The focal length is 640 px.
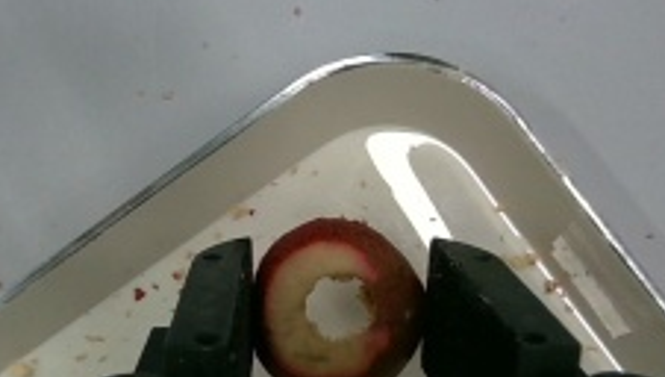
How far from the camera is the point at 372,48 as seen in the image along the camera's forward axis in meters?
0.144

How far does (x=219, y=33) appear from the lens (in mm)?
148

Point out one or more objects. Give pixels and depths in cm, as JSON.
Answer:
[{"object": "tray", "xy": [104, 260], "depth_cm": 12.8}]

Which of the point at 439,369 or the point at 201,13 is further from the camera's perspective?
the point at 201,13

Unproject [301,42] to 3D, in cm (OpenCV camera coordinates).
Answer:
(-0.7, -3.2, 14.6)

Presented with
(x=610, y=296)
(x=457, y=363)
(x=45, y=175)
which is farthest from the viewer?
(x=45, y=175)

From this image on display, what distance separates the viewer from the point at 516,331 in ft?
0.233

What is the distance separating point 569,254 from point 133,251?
0.284ft

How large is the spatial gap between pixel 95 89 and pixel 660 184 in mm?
123

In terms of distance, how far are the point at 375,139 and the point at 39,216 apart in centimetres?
7.8

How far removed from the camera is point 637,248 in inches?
5.17

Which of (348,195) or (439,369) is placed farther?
(348,195)

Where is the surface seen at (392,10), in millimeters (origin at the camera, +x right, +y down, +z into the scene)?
(13, -39, 145)

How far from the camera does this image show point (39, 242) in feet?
0.463

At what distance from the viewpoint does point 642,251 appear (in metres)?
0.131

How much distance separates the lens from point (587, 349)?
0.126m

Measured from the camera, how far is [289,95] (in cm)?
12.3

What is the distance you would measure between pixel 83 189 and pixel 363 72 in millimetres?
69
